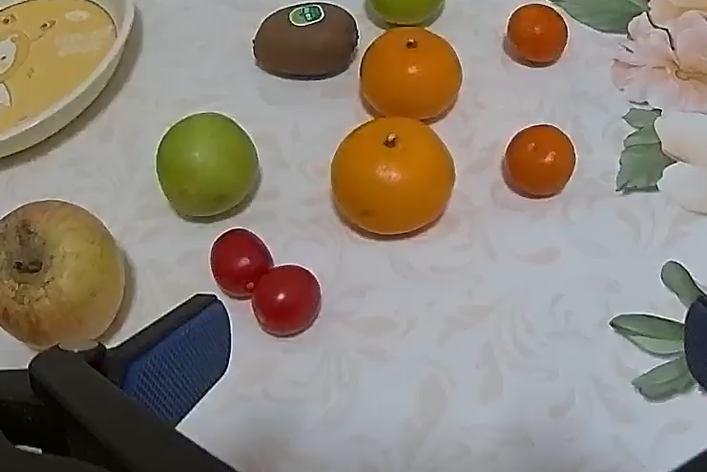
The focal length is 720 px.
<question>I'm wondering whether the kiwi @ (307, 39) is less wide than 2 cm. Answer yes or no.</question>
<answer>no</answer>
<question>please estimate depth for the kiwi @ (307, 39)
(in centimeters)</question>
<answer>42.3 cm</answer>
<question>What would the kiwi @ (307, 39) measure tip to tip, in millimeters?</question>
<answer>66 mm</answer>
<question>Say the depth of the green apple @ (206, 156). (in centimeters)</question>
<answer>34.3 cm</answer>
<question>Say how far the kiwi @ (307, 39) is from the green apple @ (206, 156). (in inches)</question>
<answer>4.4 in</answer>
